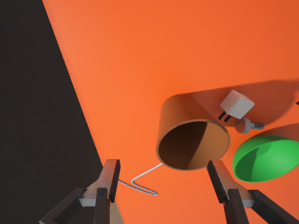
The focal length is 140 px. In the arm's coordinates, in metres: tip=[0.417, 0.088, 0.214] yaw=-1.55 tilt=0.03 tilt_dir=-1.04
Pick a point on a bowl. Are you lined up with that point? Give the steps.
Bowl: at (265, 158)
Spot straight below the gripper: (155, 96)
Error right in the picture ≈ 0.242 m
Error up in the picture ≈ -0.141 m
Picture right, in the arm's axes = (cos(yaw), sin(yaw)) = (cos(-1.55), sin(-1.55)) = (0.021, -1.000)
Picture up, in the arm's axes = (-sin(yaw), cos(yaw)) = (1.000, 0.021)
Move = error right · picture right + error up · picture up = 0.242 · (0.021, -1.000) + (-0.141) · (1.000, 0.021) = (-0.136, -0.245) m
Goal = tip + move = (0.417, 0.088) + (-0.136, -0.245) = (0.281, -0.157) m
Distance to move = √((-0.136)² + (-0.245)²) = 0.280 m
Lined up (within 0.02 m)? 0.280 ≥ 0.02, so no
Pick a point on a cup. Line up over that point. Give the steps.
Cup: at (189, 137)
Spot straight below the gripper: (155, 96)
Error right in the picture ≈ 0.057 m
Error up in the picture ≈ -0.056 m
Picture right, in the arm's axes = (cos(yaw), sin(yaw)) = (cos(-1.55), sin(-1.55)) = (0.021, -1.000)
Picture up, in the arm's axes = (-sin(yaw), cos(yaw)) = (1.000, 0.021)
Move = error right · picture right + error up · picture up = 0.057 · (0.021, -1.000) + (-0.056) · (1.000, 0.021) = (-0.055, -0.058) m
Goal = tip + move = (0.417, 0.088) + (-0.055, -0.058) = (0.362, 0.030) m
Distance to move = √((-0.055)² + (-0.058)²) = 0.080 m
Lined up before moving (within 0.02 m)? 0.080 ≥ 0.02, so no
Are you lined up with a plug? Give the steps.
Plug: at (235, 105)
Spot straight below the gripper: (155, 96)
Error right in the picture ≈ 0.117 m
Error up in the picture ≈ 0.001 m
Picture right, in the arm's axes = (cos(yaw), sin(yaw)) = (cos(-1.55), sin(-1.55)) = (0.021, -1.000)
Picture up, in the arm's axes = (-sin(yaw), cos(yaw)) = (1.000, 0.021)
Move = error right · picture right + error up · picture up = 0.117 · (0.021, -1.000) + 0.001 · (1.000, 0.021) = (0.003, -0.117) m
Goal = tip + move = (0.417, 0.088) + (0.003, -0.117) = (0.420, -0.029) m
Distance to move = √(0.003² + (-0.117)²) = 0.117 m
Lined up (within 0.02 m)? 0.117 ≥ 0.02, so no
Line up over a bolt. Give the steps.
Bolt: at (246, 125)
Spot straight below the gripper: (155, 96)
Error right in the picture ≈ 0.150 m
Error up in the picture ≈ -0.037 m
Picture right, in the arm's axes = (cos(yaw), sin(yaw)) = (cos(-1.55), sin(-1.55)) = (0.021, -1.000)
Picture up, in the arm's axes = (-sin(yaw), cos(yaw)) = (1.000, 0.021)
Move = error right · picture right + error up · picture up = 0.150 · (0.021, -1.000) + (-0.037) · (1.000, 0.021) = (-0.034, -0.151) m
Goal = tip + move = (0.417, 0.088) + (-0.034, -0.151) = (0.383, -0.063) m
Distance to move = √((-0.034)² + (-0.151)²) = 0.155 m
Lined up before moving (within 0.02 m)? 0.155 ≥ 0.02, so no
